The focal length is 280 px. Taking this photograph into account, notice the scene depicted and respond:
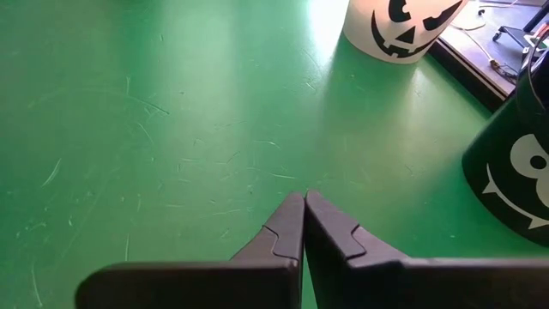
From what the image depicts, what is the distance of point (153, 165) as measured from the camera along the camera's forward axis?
183 millimetres

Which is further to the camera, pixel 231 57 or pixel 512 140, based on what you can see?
pixel 231 57

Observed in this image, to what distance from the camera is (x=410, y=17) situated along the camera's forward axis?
0.950ft

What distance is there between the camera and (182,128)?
0.208m

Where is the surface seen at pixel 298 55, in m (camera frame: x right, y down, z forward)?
(0.020, -0.109, 0.305)

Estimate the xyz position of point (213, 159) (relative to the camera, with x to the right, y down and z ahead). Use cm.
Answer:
(-4.7, 0.3, 19.5)

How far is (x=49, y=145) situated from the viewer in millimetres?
176

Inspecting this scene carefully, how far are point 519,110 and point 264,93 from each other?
0.189 meters

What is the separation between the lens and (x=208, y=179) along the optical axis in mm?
185

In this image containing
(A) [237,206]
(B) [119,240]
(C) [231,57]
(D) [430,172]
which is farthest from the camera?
(C) [231,57]

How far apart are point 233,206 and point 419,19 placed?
0.272 meters

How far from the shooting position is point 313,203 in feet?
0.300

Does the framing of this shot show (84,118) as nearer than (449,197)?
Yes

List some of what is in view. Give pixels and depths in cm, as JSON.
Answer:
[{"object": "black bucket", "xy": [514, 172], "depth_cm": 19.4}]

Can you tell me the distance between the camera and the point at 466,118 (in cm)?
29.6

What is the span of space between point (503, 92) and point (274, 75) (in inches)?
10.28

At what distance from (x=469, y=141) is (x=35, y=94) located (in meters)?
0.371

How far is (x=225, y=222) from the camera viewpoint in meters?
0.168
